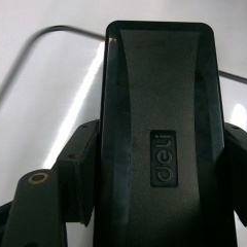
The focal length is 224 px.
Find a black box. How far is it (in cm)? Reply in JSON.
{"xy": [161, 134], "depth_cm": 8.0}
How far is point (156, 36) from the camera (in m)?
0.091
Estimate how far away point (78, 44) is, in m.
0.138
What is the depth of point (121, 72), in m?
0.087
